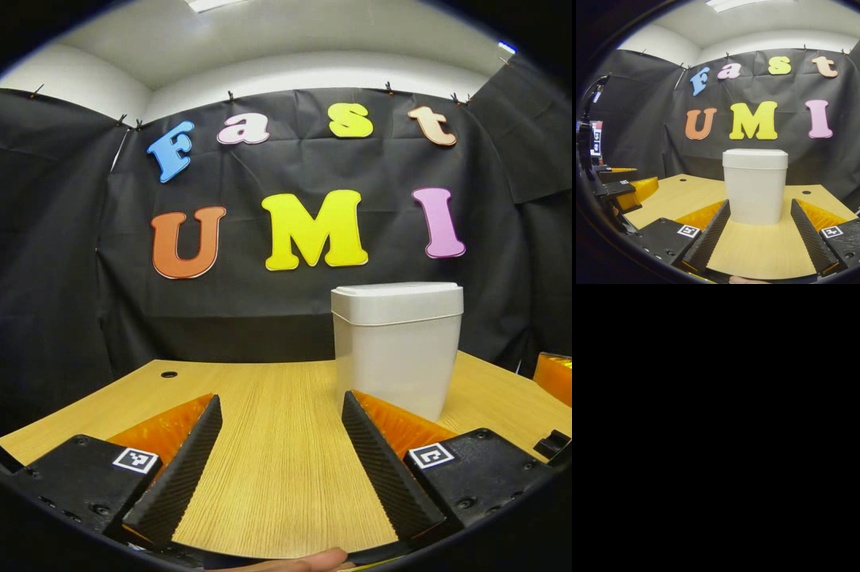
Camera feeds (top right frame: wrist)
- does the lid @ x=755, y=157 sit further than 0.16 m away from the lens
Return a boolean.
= True
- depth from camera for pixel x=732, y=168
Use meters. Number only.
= 0.363
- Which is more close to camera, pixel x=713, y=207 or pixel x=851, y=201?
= pixel x=713, y=207
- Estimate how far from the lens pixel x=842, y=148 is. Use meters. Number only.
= 0.501
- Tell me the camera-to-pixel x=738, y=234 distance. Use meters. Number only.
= 0.314
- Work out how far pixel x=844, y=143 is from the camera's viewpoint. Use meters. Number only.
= 0.493
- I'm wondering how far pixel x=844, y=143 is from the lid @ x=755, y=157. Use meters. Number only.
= 0.701
